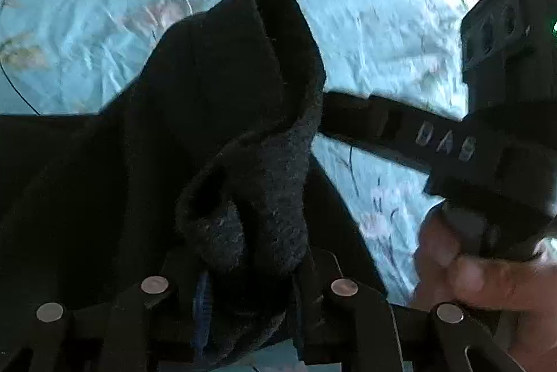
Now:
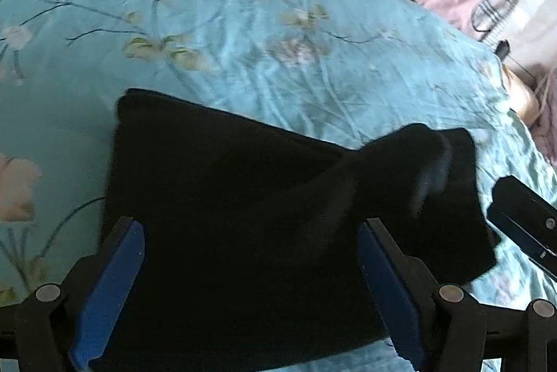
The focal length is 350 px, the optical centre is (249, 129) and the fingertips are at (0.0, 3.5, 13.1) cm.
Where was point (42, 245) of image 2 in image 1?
out of view
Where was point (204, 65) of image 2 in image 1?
[40, 60]
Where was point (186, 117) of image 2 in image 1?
out of view
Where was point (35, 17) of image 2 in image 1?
out of view
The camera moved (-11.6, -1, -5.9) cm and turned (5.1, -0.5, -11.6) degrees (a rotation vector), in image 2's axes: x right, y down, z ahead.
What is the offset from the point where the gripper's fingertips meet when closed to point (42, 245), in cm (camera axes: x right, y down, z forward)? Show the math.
Same point in image 1: out of view, so can't triangulate
Depth by eye ≈ 16.3 cm
Right of the camera ≈ -11.5 cm
Down from the camera ≈ 6.4 cm
Offset = (right, down, depth) − fingertips = (-11.5, 6.4, 16.3) − (0.0, 3.5, 13.1) = (-11.5, 2.9, 3.2) cm
Would the fingertips close on that exact spot? no
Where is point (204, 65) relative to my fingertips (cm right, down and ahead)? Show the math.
Same point in image 1: (40, 60)
Lens distortion: too large to triangulate
Depth by eye ≈ 31.0 cm
Right of the camera = (x − centre x) × depth / focal length = (204 − 249) × 31.0 / 350 = -4.0 cm
Down from the camera = (y − centre y) × depth / focal length = (65 − 129) × 31.0 / 350 = -5.7 cm
Offset = (right, down, depth) − fingertips = (-4.0, -5.7, 31.0) − (0.0, 3.5, 13.1) = (-4.0, -9.2, 17.9) cm
Would the fingertips close on that exact spot? no
